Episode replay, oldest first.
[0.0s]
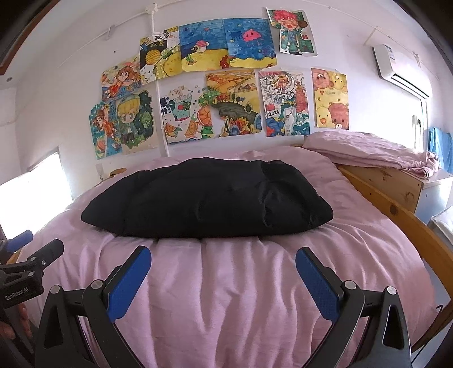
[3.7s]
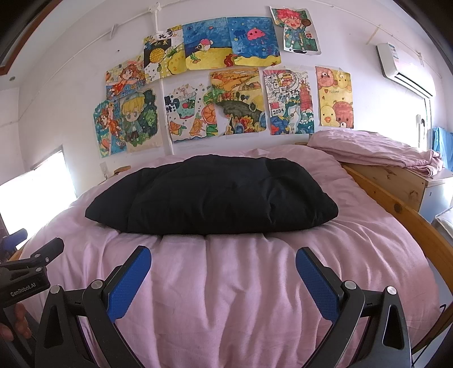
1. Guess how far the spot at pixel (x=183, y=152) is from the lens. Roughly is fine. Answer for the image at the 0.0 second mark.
I'd say 36 inches.
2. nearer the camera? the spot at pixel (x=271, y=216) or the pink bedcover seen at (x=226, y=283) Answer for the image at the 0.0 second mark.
Should be the pink bedcover seen at (x=226, y=283).
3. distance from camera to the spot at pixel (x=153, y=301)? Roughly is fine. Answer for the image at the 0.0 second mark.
The spot at pixel (x=153, y=301) sits about 7 inches away.
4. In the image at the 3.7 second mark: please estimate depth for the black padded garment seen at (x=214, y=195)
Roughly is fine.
Roughly 11 inches.
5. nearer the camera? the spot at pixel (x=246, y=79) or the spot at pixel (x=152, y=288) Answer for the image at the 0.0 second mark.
I'd say the spot at pixel (x=152, y=288).
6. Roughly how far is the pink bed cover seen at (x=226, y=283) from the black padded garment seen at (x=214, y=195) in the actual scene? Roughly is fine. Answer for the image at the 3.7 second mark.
Approximately 5 inches.
